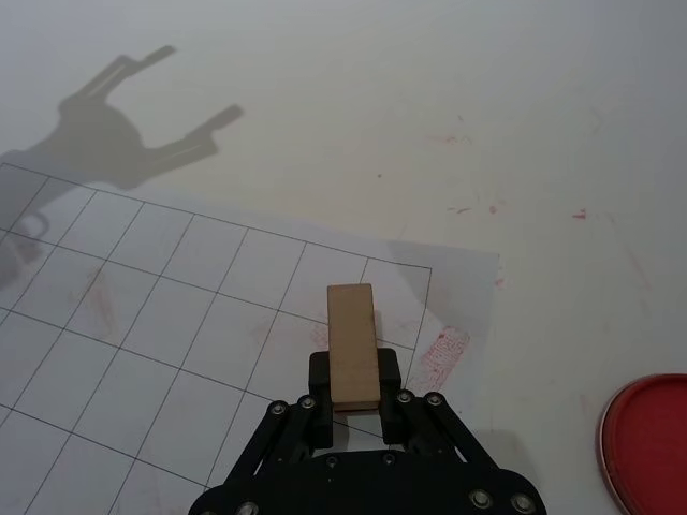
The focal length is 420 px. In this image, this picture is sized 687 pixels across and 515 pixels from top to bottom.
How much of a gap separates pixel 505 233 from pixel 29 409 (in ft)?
0.736

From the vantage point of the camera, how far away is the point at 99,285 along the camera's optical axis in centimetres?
20.4

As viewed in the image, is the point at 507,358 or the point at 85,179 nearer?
the point at 507,358

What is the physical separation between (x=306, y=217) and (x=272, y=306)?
0.161 ft

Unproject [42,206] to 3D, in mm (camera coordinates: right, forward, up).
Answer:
(-164, 229, 28)

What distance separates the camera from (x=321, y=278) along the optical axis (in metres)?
0.196

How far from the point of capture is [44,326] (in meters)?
0.196

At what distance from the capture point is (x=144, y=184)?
0.756ft

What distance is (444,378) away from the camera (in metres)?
0.172

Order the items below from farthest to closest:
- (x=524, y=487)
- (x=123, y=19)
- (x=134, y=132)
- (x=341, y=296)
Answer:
(x=123, y=19)
(x=134, y=132)
(x=341, y=296)
(x=524, y=487)

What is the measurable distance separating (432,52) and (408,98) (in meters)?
0.037

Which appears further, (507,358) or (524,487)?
(507,358)

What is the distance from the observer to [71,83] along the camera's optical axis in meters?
0.267

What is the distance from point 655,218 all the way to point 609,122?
5.7 centimetres

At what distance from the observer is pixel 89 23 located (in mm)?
286

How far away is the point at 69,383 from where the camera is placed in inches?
7.16

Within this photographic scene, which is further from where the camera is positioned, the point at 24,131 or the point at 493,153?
the point at 24,131

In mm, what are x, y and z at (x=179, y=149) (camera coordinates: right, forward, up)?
(-92, 238, 61)

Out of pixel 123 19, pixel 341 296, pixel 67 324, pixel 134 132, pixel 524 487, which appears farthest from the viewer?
pixel 123 19

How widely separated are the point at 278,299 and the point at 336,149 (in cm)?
8.9

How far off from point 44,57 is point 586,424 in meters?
0.371

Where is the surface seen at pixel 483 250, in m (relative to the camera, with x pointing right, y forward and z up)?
(0.065, 0.195, 0.003)

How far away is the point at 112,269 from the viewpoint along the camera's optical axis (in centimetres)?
20.8
